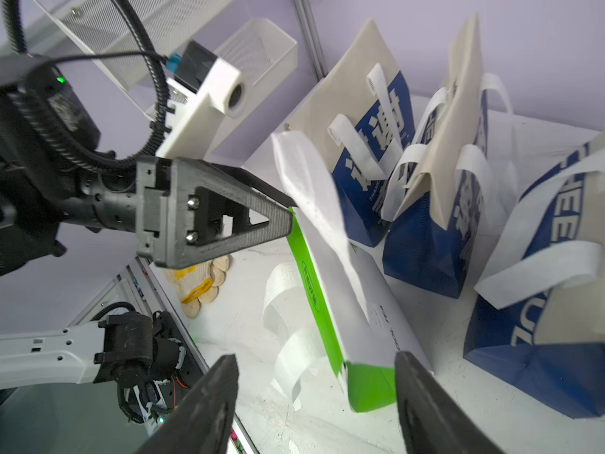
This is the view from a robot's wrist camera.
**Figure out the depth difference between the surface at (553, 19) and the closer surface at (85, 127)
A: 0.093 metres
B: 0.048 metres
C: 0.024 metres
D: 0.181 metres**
D: 0.181 metres

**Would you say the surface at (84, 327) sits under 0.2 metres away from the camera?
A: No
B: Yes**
A: No

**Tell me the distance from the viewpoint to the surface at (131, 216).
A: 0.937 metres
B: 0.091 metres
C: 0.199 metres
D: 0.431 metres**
C: 0.199 metres

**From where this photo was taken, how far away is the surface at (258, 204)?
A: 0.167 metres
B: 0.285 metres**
A: 0.167 metres

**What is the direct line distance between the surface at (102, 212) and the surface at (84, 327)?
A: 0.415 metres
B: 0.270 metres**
B: 0.270 metres

